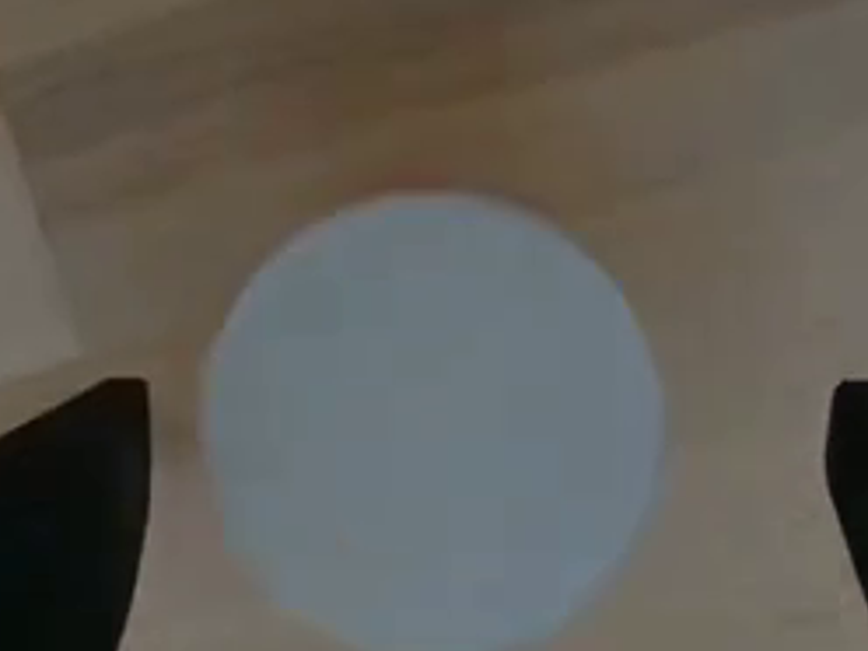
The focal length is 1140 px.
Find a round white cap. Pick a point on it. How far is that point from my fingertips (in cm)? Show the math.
Where the fingertips would meet: at (504, 440), depth ~ 11.0 cm
Round white cap: at (435, 467), depth ~ 10.7 cm
Ahead = object depth - fingertip depth = 10.7 - 11.0 = -0.3 cm
Right of the fingertips ~ -0.7 cm
Down from the fingertips ~ 0.2 cm
Straight-line distance = sqrt(ahead**2 + right**2 + down**2) = sqrt((-0.3)**2 + (-0.7)**2 + 0.2**2) = 0.8 cm
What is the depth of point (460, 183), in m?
0.172
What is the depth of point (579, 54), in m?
0.169
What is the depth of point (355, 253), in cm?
10.5
